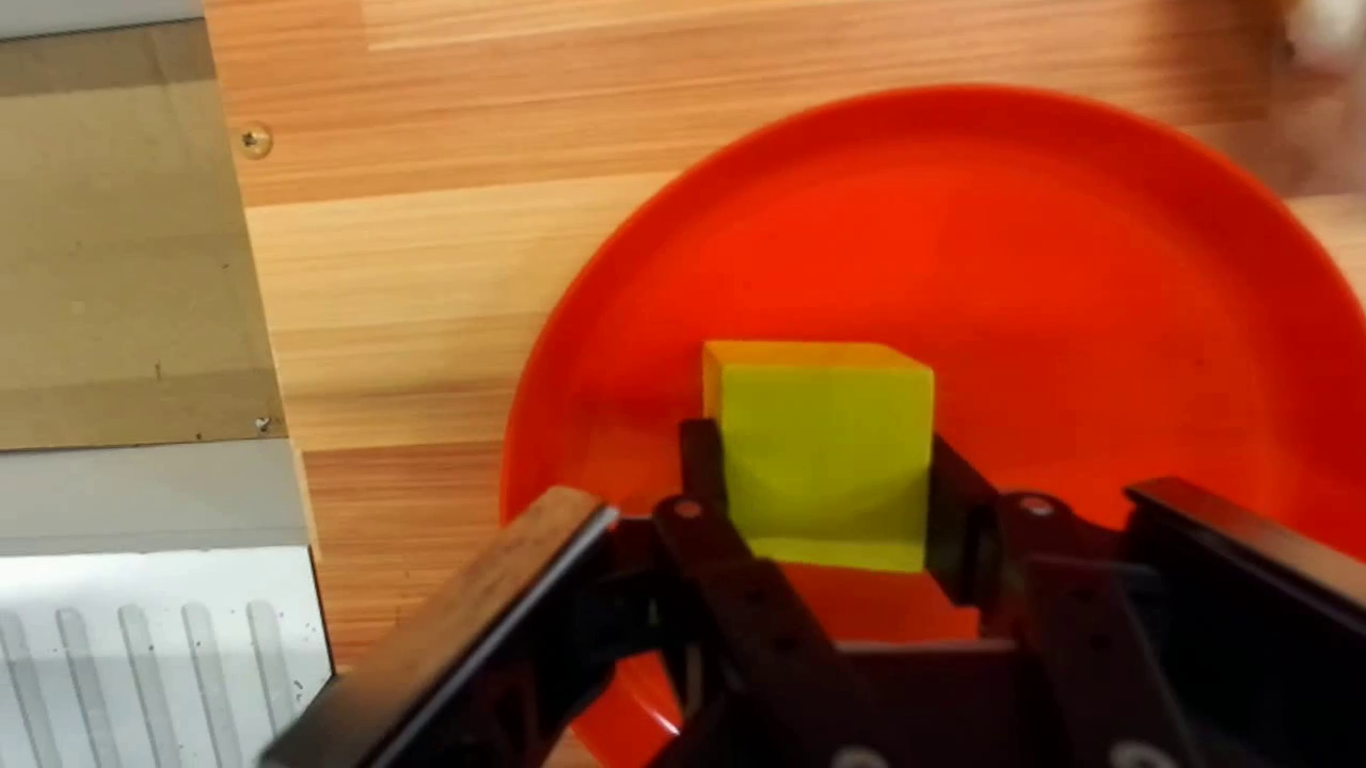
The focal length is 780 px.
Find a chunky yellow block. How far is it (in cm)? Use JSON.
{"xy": [817, 406], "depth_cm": 15.0}
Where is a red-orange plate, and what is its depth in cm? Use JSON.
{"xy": [1003, 230], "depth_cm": 17.2}
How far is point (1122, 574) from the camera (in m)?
0.116
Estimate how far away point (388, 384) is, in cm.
19.7
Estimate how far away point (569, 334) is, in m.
0.176
